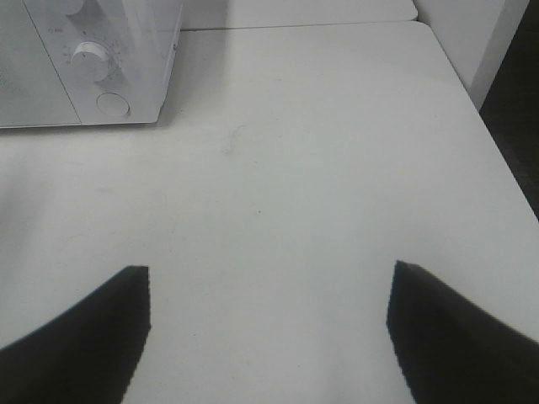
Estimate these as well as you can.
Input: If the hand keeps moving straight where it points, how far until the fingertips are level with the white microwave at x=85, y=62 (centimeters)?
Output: Roughly 35.4 centimeters ahead of the tips.
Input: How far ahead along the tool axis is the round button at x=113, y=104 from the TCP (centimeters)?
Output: I'd say 39.9 centimeters.
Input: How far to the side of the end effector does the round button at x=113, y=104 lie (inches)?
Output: It's 6.9 inches left.
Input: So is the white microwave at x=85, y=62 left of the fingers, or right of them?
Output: The answer is left.
